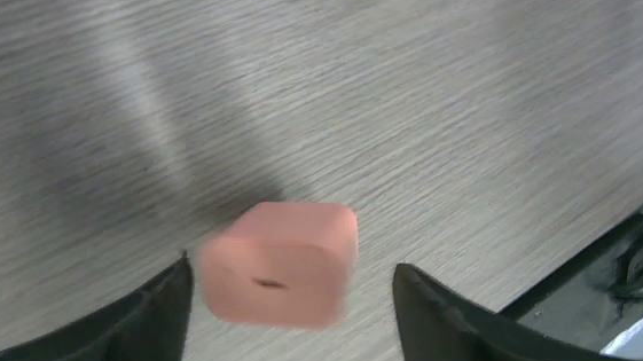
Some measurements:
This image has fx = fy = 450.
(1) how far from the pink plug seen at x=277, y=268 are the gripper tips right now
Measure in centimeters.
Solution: 2.1 centimeters.
